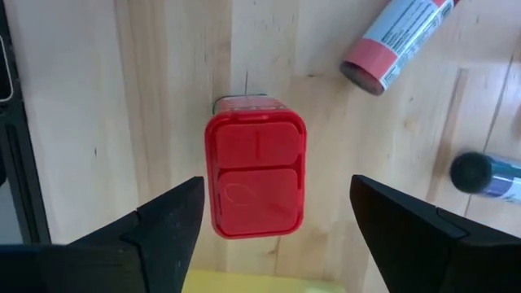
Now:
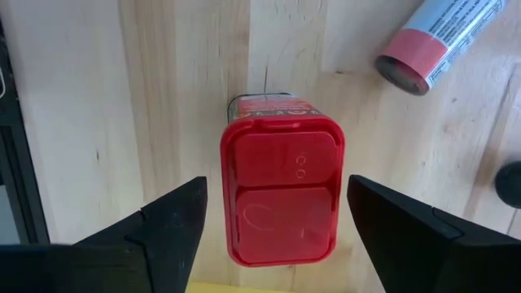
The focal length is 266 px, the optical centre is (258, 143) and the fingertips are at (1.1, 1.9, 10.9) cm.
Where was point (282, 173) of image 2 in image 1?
[255, 157]
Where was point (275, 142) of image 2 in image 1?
[249, 131]
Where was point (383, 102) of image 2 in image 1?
[349, 102]
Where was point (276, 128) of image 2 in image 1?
[249, 120]
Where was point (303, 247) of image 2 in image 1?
[274, 220]
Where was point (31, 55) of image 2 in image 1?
[36, 61]
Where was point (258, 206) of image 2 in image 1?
[236, 185]
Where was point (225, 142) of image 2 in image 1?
[207, 132]
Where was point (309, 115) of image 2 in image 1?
[277, 110]
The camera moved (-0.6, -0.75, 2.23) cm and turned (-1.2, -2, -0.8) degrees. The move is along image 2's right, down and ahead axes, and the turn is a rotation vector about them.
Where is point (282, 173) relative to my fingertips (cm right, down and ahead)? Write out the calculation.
Same point in image 1: (255, 157)
Lens distortion: small
With the camera's turn undone = (255, 157) rotated by (1.2, 2, 0.8) degrees = (264, 151)
Disparity in y = 151 - 173 = -22 px
Pixels from centre = 151 - 143 = 8 px
Depth = (focal length · move down - pixels from centre · move ahead) / disparity = (266 · (-0.75) - 8 · 2.23) / (-22) = (-199.5 - 17.84) / (-22) = -217.34 / (-22) = 9.9 cm
Right of the camera = (x - centre x) · depth / focal length = (282 - 258) · 9.9 / 266 = 0.9 cm
Down from the camera = (y - centre y) · depth / focal length = (173 - 143) · 9.9 / 266 = 1.1 cm
Offset = (right, down, depth) - fingertips = (0.9, 1.1, 9.9) - (1.1, 1.9, 10.9) = (-0.2, -0.8, -1.0) cm
Is that point where the fingertips would close? maybe
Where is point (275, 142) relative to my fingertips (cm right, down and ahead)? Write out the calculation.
Same point in image 1: (249, 131)
Lens distortion: small
With the camera's turn undone = (249, 131) rotated by (1.2, 2, 0.8) degrees = (258, 125)
Disparity in x = 258 - 275 = -17 px
Pixels from centre = 258 - 258 = 0 px
Depth = (focal length · move right - pixels from centre · move ahead) / disparity = (266 · (-0.6) - 0 · 2.23) / (-17) = (-159.6 - 0) / (-17) = -159.6 / (-17) = 9.4 cm
Right of the camera = (x - centre x) · depth / focal length = (275 - 258) · 9.4 / 266 = 0.6 cm
Down from the camera = (y - centre y) · depth / focal length = (142 - 143) · 9.4 / 266 = 0.0 cm
Offset = (right, down, depth) - fingertips = (0.6, 0.0, 9.4) - (1.1, 1.9, 10.9) = (-0.5, -1.9, -1.5) cm
Is that point where the fingertips would close? no
